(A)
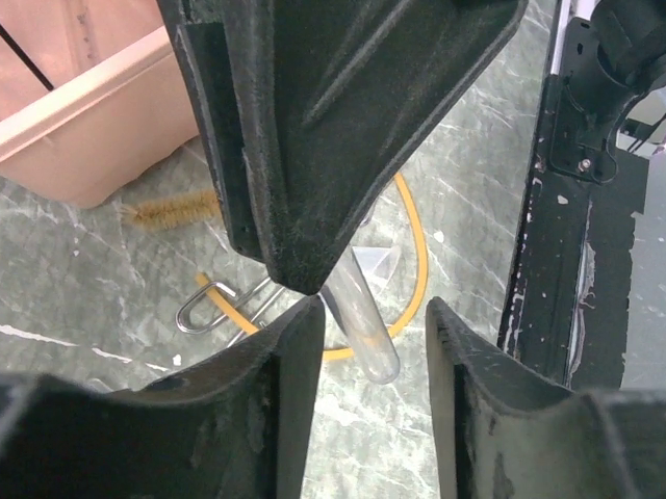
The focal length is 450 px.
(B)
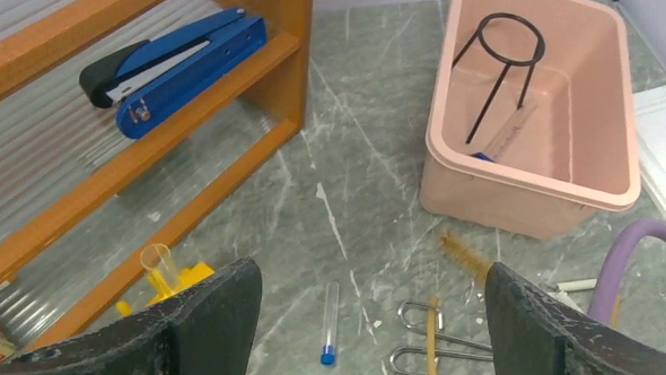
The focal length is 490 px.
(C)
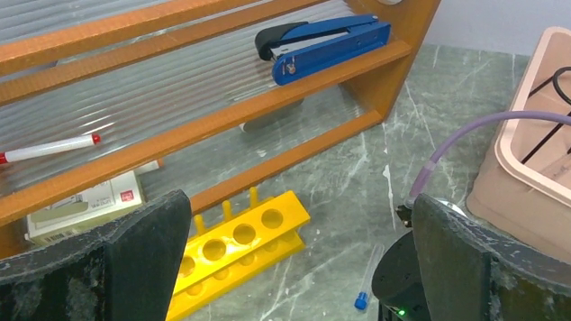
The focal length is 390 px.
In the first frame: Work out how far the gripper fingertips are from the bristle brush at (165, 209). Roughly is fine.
About 30 centimetres
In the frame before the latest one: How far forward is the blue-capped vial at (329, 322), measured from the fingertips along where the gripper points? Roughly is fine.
About 14 centimetres
